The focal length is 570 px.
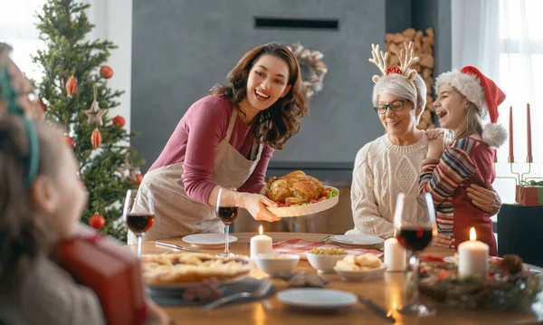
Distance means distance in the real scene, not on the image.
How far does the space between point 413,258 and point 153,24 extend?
3970 millimetres

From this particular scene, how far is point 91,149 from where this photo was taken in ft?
12.8

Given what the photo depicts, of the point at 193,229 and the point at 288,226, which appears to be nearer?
the point at 193,229

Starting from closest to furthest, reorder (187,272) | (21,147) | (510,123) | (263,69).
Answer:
1. (21,147)
2. (187,272)
3. (263,69)
4. (510,123)

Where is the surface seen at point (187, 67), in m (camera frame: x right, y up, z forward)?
(-0.69, 0.78, 4.73)

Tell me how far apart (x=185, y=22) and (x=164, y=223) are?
272 cm

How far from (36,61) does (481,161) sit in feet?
10.0

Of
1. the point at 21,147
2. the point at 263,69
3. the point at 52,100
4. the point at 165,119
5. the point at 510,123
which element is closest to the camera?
the point at 21,147

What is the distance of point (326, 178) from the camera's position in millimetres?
4766

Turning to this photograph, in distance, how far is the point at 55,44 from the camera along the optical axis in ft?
13.0

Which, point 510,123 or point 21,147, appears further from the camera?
point 510,123

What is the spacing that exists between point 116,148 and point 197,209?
2.32 m

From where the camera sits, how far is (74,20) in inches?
160

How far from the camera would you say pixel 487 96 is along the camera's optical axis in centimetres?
268

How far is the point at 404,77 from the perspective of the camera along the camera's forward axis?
2709 mm

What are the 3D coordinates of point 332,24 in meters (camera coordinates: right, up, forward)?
(0.53, 1.19, 4.94)

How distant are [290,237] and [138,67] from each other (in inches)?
116

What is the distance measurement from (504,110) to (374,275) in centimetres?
360

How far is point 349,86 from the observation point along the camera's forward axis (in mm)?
4812

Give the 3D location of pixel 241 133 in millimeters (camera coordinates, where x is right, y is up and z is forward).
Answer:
(-131, 125, 2480)

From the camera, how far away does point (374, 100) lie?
9.11 ft

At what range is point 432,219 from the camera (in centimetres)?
122
